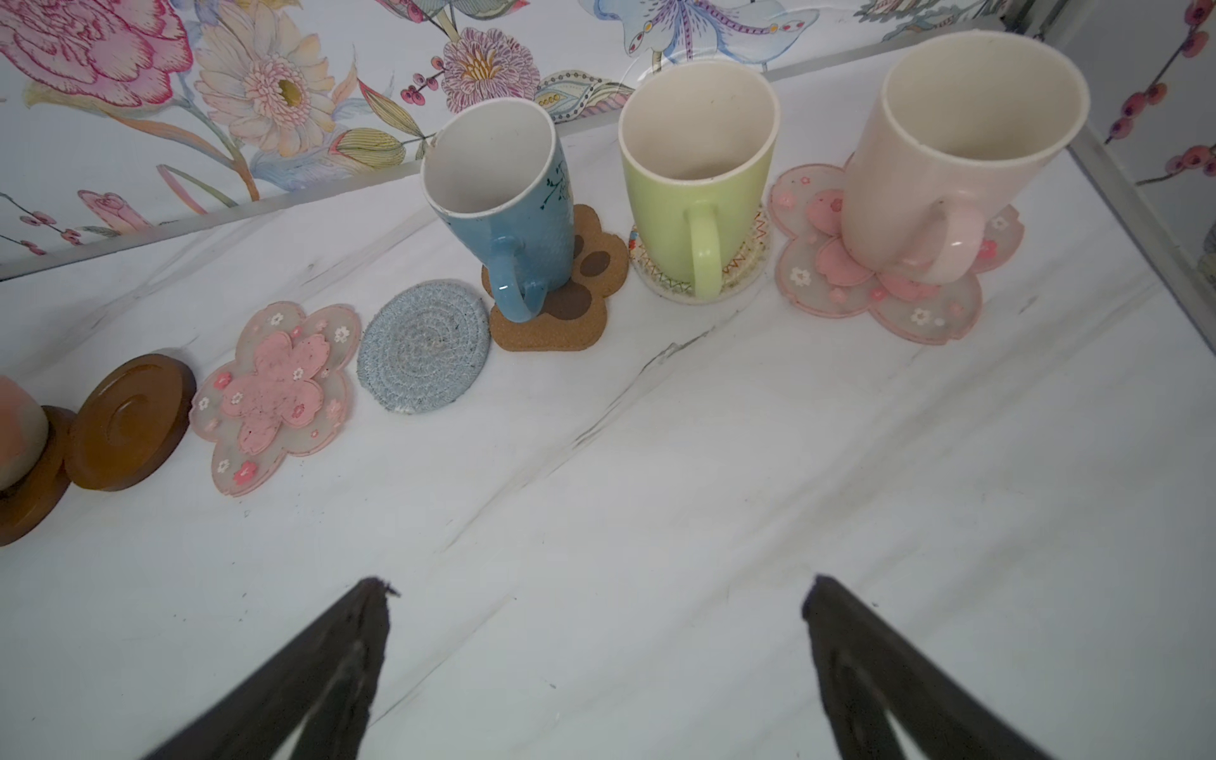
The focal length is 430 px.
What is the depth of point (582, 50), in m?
0.38
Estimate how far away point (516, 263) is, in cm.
26.5
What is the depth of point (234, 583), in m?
0.29
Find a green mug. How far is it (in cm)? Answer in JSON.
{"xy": [703, 114], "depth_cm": 25.3}
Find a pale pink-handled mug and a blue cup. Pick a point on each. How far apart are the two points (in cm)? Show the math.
Pale pink-handled mug: pixel (981, 106), depth ≈ 22.7 cm
Blue cup: pixel (496, 183), depth ≈ 28.0 cm
Offset in the image plane ≈ 27.3 cm
Depth offset = 28.0 - 22.7 = 5.3 cm
Distance = √(offset in the image plane² + depth offset²) = √(27.3² + 5.3²) = 27.8 cm
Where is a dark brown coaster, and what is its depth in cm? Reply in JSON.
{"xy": [128, 429], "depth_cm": 35.2}
